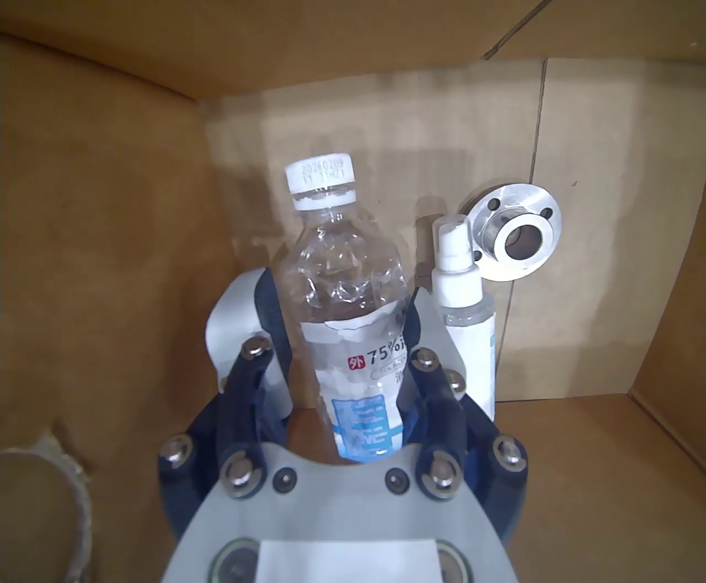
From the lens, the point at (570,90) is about 12 centimeters away.
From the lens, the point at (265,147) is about 14 centimeters away.
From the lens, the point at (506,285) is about 16 centimeters away.
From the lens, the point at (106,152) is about 8 centimeters away.
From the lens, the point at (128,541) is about 8 centimeters away.
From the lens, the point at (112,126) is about 8 centimeters away.
